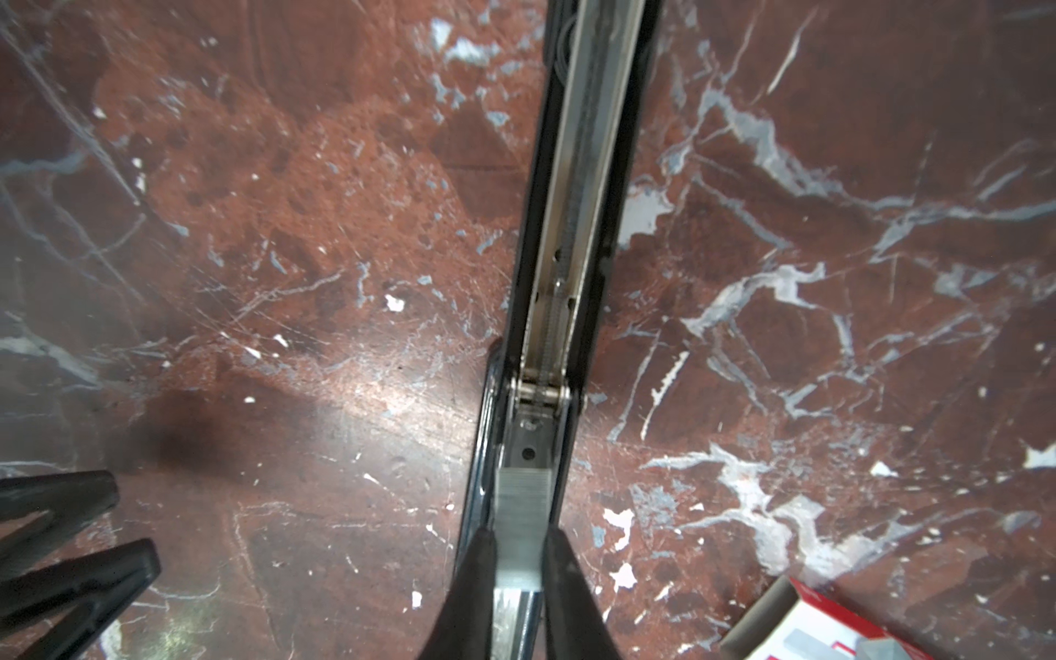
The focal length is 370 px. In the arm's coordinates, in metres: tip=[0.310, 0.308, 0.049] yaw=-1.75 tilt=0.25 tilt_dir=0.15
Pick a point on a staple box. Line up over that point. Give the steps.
Staple box: at (817, 623)
Going straight down, the gripper lands at: (510, 545)
Error right in the image ≈ 0.105 m
Error up in the image ≈ -0.051 m
Image right, in the arm's axes = (cos(yaw), sin(yaw)) = (cos(-1.75), sin(-1.75)) = (-0.178, -0.984)
Image up, in the arm's axes = (-sin(yaw), cos(yaw)) = (0.984, -0.178)
Move = error right × image right + error up × image up = 0.105 × (-0.178, -0.984) + (-0.051) × (0.984, -0.178) = (-0.069, -0.094) m
New position = tip + move = (0.310, 0.308) + (-0.069, -0.094) = (0.241, 0.214) m
Distance to move = √((-0.069)² + (-0.094)²) = 0.117 m
Lined up already (within 0.02 m)? 0.117 ≥ 0.02, so no
